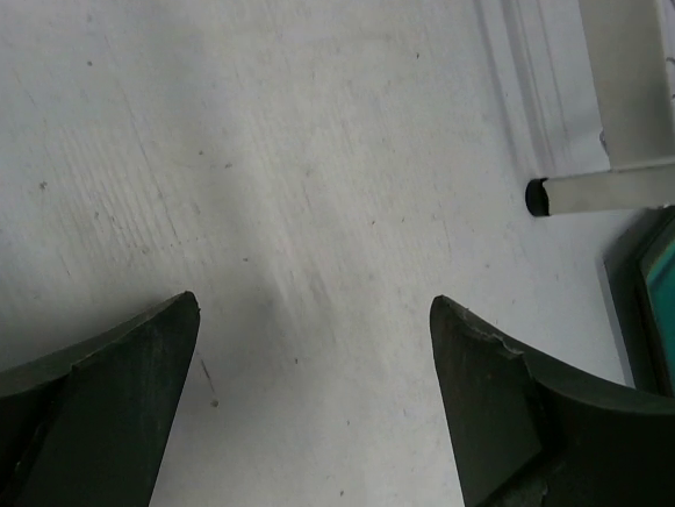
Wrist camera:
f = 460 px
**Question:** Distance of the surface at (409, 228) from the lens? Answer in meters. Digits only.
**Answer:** 0.215

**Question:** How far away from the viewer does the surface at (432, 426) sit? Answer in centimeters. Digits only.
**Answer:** 22.4

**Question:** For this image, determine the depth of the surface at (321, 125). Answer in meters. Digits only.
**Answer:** 0.188

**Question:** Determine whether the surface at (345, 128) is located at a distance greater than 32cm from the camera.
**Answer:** no

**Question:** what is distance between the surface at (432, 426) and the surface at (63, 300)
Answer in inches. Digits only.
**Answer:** 6.8

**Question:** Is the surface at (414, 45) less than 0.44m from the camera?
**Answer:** yes

